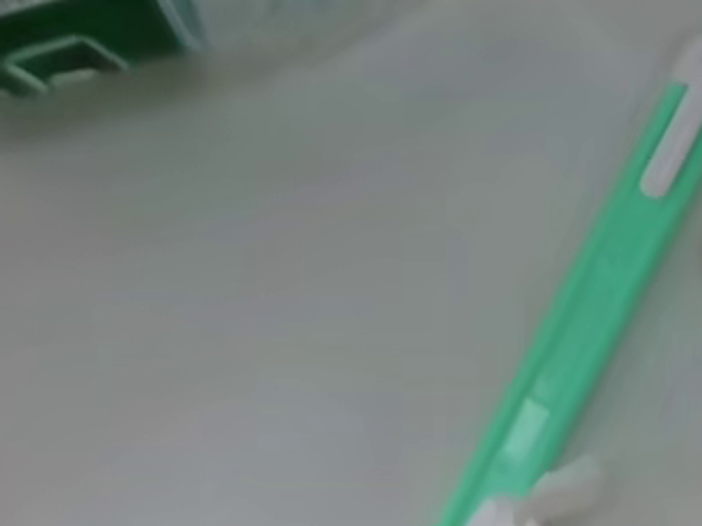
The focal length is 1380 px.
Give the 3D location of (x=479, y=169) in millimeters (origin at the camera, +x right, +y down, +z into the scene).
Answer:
(27, -20, 289)

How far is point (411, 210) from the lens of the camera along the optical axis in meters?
0.289

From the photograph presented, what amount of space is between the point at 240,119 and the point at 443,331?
2.57 inches

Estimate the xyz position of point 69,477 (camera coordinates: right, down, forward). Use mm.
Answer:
(-57, 44, 286)

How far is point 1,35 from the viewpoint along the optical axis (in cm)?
27.0

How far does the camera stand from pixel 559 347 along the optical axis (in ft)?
0.890

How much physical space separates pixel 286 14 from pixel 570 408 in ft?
0.339

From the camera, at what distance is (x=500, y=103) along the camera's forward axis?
293 mm

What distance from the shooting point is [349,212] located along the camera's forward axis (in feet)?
0.956

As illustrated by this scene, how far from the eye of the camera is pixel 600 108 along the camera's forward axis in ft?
0.948

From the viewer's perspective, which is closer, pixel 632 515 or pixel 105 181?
pixel 632 515

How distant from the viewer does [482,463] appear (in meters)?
0.269

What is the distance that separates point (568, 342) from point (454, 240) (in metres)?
0.033

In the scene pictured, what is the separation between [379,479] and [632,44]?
0.106 m

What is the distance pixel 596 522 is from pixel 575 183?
7.0 centimetres

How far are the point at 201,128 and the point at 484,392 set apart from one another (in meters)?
0.085

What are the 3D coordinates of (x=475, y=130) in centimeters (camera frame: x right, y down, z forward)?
(2.6, -2.8, 29.2)

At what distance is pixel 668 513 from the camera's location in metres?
0.265

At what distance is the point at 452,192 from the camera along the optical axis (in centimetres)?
28.9
